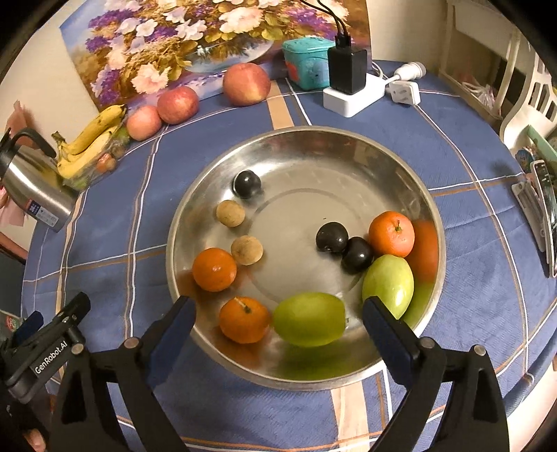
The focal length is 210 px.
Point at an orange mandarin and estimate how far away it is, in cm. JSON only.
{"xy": [392, 234], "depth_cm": 14.1}
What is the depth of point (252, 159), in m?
0.209
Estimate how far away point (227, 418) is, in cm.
12.7
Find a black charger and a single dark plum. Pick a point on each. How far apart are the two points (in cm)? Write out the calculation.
Black charger: pixel (352, 90), depth ~ 21.5 cm
Single dark plum: pixel (247, 184), depth ~ 19.6 cm
Difference in the image plane ~ 18.8 cm
Depth difference = 21.5 - 19.6 = 1.9 cm
Distance = sqrt(difference in the image plane**2 + depth difference**2) = sqrt(18.8**2 + 1.9**2) = 18.9 cm
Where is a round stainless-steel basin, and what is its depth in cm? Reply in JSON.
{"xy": [437, 223], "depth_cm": 13.5}
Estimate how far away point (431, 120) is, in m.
0.223
